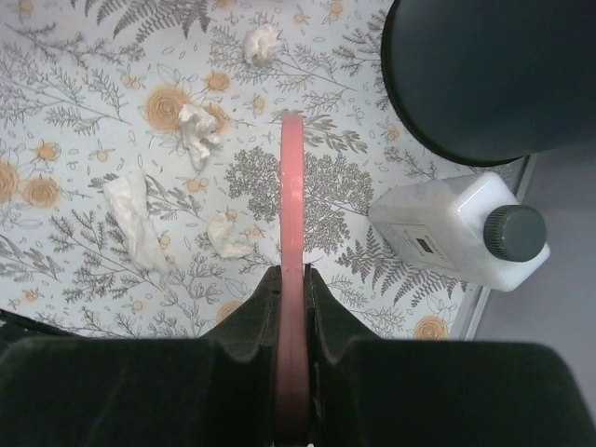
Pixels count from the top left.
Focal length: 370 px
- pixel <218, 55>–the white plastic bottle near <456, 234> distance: 28.1 cm
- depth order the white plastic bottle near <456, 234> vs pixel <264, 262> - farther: pixel <264, 262>
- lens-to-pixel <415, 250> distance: 33.3 cm
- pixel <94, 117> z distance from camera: 34.4 cm
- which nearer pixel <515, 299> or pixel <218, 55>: pixel <218, 55>
